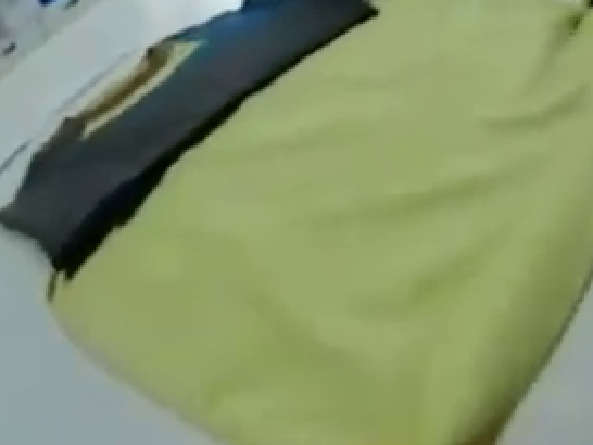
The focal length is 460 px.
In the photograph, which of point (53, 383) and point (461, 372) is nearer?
point (461, 372)

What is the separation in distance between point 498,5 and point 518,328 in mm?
276

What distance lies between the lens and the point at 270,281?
0.19 meters

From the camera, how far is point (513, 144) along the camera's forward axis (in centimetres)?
19.4

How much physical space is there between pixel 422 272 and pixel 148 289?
0.409 ft

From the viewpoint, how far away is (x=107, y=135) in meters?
0.32

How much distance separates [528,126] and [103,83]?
0.42 meters

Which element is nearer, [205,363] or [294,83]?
[205,363]

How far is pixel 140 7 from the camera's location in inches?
26.77

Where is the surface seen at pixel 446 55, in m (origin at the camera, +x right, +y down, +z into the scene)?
(0.089, -0.108, 0.267)

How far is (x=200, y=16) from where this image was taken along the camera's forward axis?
50.0 centimetres

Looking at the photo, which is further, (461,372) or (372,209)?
(372,209)

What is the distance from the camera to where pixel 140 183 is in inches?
10.16

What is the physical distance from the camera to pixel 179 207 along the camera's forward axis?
23.6 centimetres

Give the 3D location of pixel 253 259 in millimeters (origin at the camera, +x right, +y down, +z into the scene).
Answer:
(-19, 15, 196)

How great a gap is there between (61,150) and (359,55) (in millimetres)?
243

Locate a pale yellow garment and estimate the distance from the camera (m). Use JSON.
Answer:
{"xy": [372, 222], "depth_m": 0.190}

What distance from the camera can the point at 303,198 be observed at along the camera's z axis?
21.2 cm
